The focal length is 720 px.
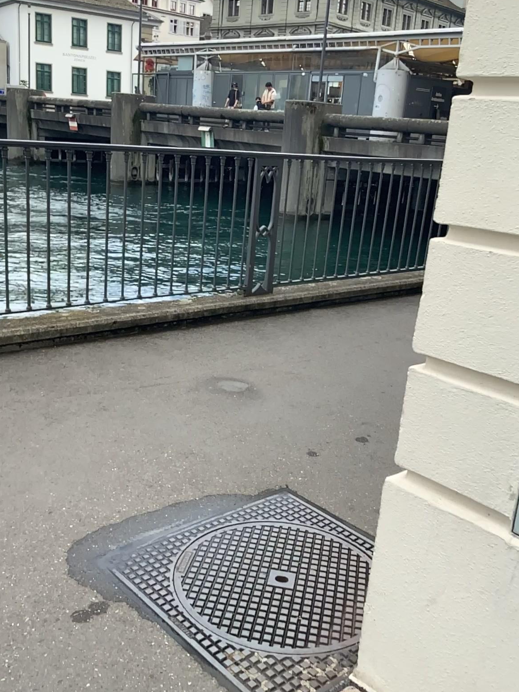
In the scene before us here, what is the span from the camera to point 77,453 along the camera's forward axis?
286 centimetres

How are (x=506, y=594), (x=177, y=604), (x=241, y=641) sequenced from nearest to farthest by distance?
(x=506, y=594) < (x=241, y=641) < (x=177, y=604)

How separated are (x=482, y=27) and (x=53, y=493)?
201cm

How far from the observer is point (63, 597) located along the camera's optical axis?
2.01 meters

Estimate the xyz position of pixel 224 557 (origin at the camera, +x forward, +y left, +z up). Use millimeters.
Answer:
(2273, 112, -673)

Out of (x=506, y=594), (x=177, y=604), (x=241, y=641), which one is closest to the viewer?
(x=506, y=594)

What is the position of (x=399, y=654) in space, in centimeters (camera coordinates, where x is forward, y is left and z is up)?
(169, -33, -72)

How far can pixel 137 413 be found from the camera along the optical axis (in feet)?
10.8

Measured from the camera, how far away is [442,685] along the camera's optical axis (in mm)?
1602

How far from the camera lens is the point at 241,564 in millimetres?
2244

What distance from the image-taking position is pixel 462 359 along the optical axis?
147cm

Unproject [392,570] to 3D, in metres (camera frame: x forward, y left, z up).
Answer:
(1.67, -0.31, -0.52)

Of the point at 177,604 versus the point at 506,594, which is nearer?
the point at 506,594

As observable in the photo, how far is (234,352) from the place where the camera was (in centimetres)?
427

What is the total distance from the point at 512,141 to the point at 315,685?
1.32 metres

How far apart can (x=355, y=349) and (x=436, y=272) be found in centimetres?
308

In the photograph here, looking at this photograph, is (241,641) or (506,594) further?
(241,641)

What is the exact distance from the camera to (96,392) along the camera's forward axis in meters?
3.48

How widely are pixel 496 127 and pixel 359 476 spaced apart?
1.82 meters

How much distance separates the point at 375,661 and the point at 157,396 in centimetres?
201

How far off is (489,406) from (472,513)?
0.76 ft

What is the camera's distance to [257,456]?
3.00 m
